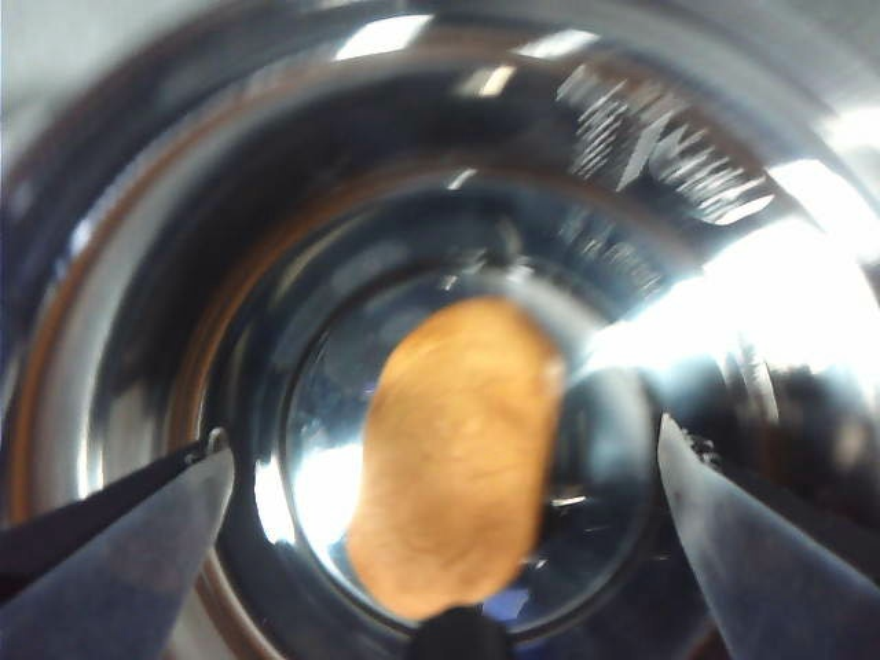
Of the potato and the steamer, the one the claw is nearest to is the potato.
